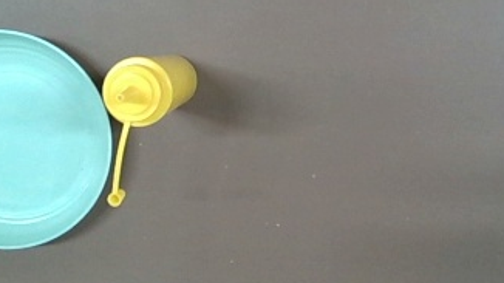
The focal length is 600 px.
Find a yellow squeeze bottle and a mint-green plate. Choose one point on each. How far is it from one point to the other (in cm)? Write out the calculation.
Yellow squeeze bottle: at (144, 88), depth ≈ 39.5 cm
Mint-green plate: at (0, 119), depth ≈ 54.8 cm
Gap across the image ≈ 17.0 cm
Depth gap = 54.8 − 39.5 = 15.3 cm
Distance = √(gap across the image² + depth gap²) = √(17.0² + 15.3²) = 22.9 cm
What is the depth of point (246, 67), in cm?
54.4
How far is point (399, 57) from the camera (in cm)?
54.1
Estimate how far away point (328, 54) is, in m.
0.54
